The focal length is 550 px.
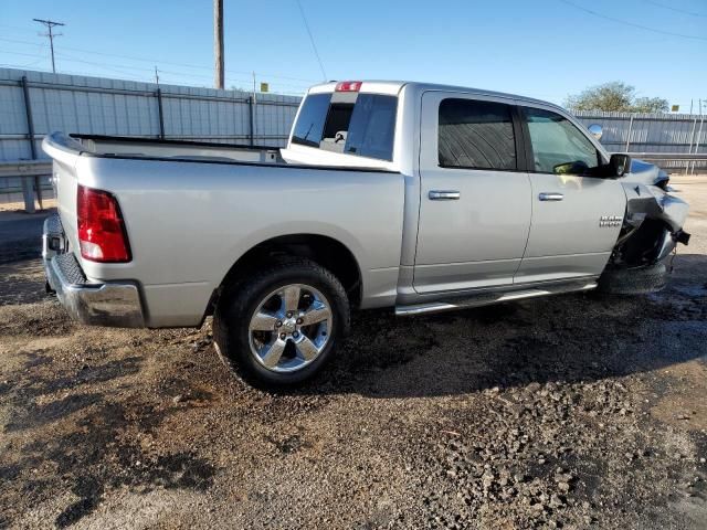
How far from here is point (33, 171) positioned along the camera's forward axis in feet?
31.7

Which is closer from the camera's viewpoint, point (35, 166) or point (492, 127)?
point (492, 127)

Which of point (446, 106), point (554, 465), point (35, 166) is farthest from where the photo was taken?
point (35, 166)

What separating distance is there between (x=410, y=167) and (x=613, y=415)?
2062 mm

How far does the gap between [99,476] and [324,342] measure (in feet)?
4.90

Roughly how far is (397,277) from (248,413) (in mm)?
1355

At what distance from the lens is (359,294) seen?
3842 millimetres

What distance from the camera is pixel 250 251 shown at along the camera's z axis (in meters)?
3.37

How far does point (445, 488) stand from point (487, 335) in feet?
7.17

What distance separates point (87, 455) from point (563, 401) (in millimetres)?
2854

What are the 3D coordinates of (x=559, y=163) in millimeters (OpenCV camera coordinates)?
(1714, -841, 4543)

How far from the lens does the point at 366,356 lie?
4.16 m

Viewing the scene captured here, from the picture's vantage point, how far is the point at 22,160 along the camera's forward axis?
984 centimetres

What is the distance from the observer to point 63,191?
3.31m

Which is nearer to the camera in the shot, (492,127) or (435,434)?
(435,434)

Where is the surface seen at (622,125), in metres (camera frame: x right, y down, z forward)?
(11.37, -5.91, 23.09)

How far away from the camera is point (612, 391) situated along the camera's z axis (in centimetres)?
375

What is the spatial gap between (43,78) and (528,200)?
10.6 m

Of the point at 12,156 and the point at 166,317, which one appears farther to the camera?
the point at 12,156

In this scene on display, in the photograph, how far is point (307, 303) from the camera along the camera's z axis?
11.6ft

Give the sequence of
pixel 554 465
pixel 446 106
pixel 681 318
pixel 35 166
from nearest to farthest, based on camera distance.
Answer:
pixel 554 465, pixel 446 106, pixel 681 318, pixel 35 166

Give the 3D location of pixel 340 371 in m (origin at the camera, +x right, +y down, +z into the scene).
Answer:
(-0.09, 0.76, 3.89)

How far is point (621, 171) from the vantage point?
462cm
